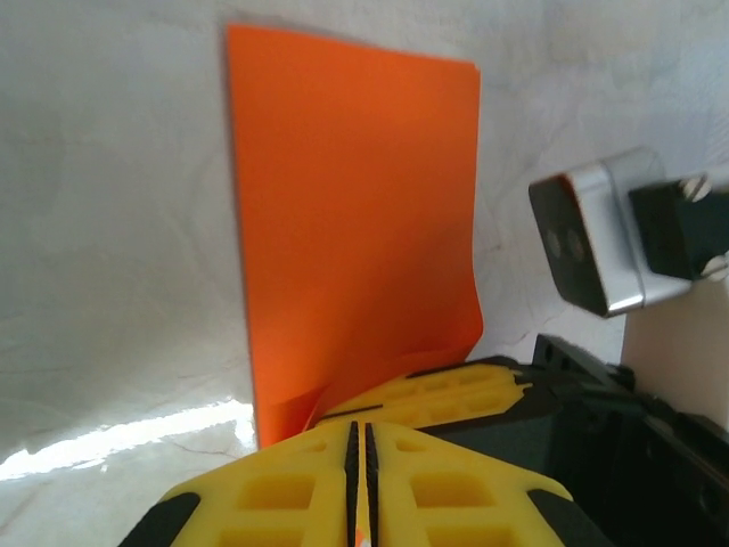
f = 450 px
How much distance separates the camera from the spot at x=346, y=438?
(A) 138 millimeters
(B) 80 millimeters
B
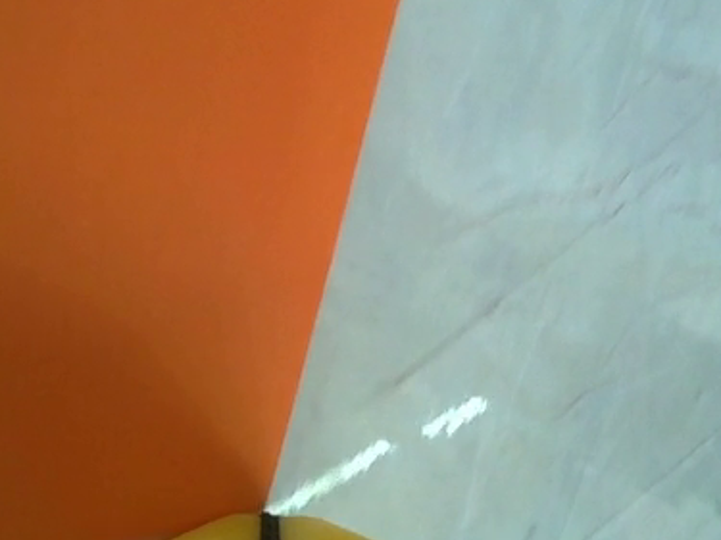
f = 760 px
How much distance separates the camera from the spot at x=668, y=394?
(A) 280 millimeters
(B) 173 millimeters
B
